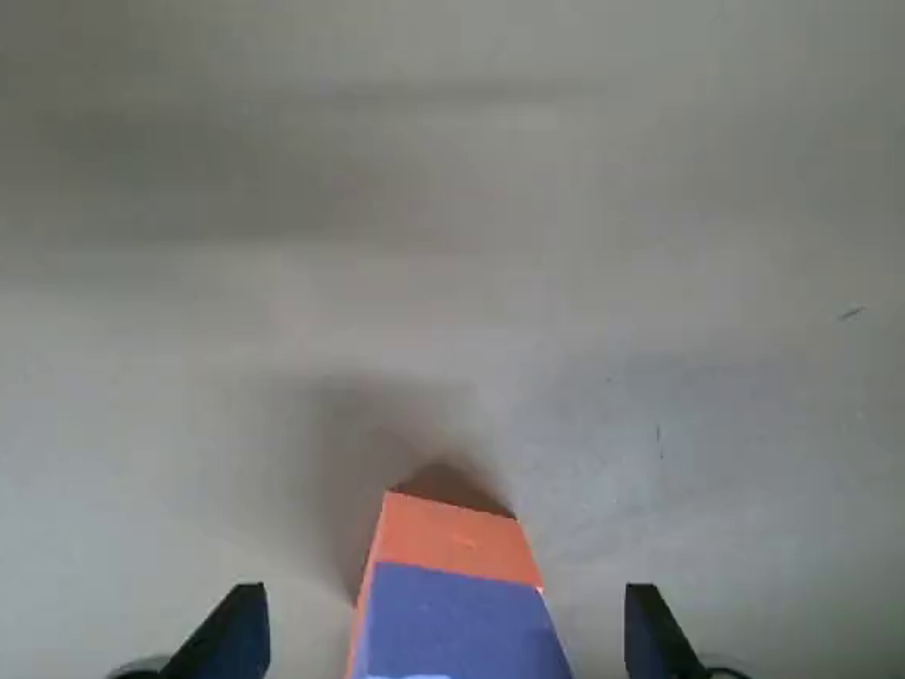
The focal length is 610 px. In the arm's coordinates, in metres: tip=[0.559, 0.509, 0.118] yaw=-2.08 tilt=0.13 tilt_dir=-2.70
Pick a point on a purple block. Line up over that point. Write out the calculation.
Purple block: at (459, 654)
Going straight down, the gripper lands at: (437, 452)
Offset right in the image ≈ 0.002 m
Offset up in the image ≈ -0.020 m
Image right, in the arm's axes = (cos(yaw), sin(yaw)) = (cos(-2.08), sin(-2.08)) = (-0.487, -0.873)
Image up, in the arm's axes = (-sin(yaw), cos(yaw)) = (0.873, -0.487)
Move = offset right · image right + offset up · image up = 0.002 · (-0.487, -0.873) + (-0.020) · (0.873, -0.487) = (-0.018, 0.008) m
Target = tip + move = (0.559, 0.509) + (-0.018, 0.008) = (0.541, 0.517) m
Distance to move = √((-0.018)² + 0.008²) = 0.01970 m
Lined up before moving (within 0.02 m)? 0.01970 < 0.02, so yes
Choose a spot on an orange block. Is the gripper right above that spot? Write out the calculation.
Orange block: at (451, 539)
Going straight down, the gripper lands at: (437, 452)
Offset right in the image ≈ 0.004 m
Offset up in the image ≈ -0.021 m
Image right, in the arm's axes = (cos(yaw), sin(yaw)) = (cos(-2.08), sin(-2.08)) = (-0.487, -0.873)
Image up, in the arm's axes = (-sin(yaw), cos(yaw)) = (0.873, -0.487)
Move = offset right · image right + offset up · image up = 0.004 · (-0.487, -0.873) + (-0.021) · (0.873, -0.487) = (-0.020, 0.007) m
Target = tip + move = (0.559, 0.509) + (-0.020, 0.007) = (0.539, 0.516) m
Distance to move = √((-0.020)² + 0.007²) = 0.021 m
Lined up (within 0.02 m)? 0.021 ≥ 0.02, so no
